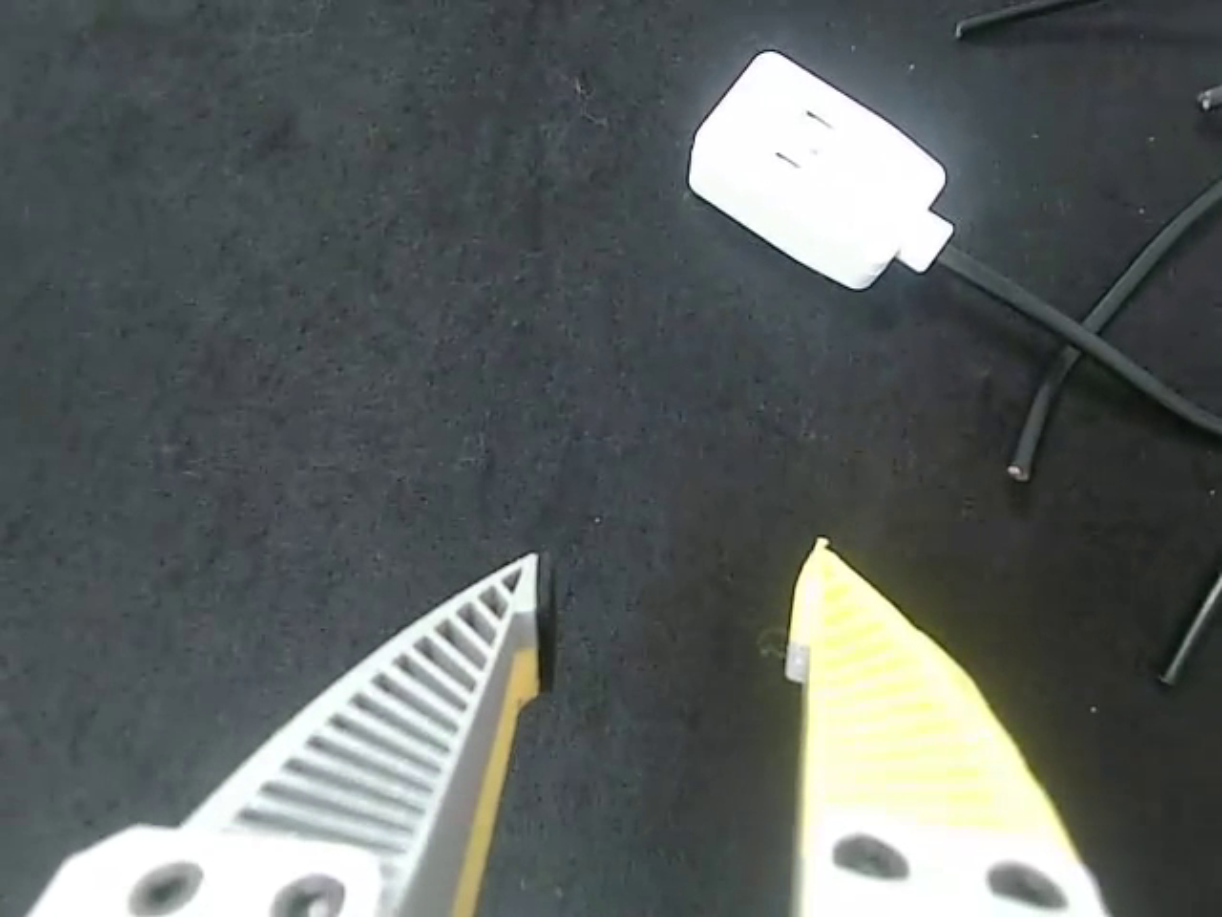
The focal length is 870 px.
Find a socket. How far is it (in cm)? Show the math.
Position in the image: (820, 170)
Edge pixels: (716, 107), (937, 255)
Size in pixels = sqrt((937 - 716)^2 + (255 - 107)^2) = 266 px
Physical size ≈ 5.6 cm
Depth = focal length * physical size / size in pixels = 870 * 5.6 / 266 = 18.3 cm
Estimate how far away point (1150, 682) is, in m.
0.177
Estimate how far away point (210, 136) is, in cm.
20.8
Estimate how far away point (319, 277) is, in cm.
19.9
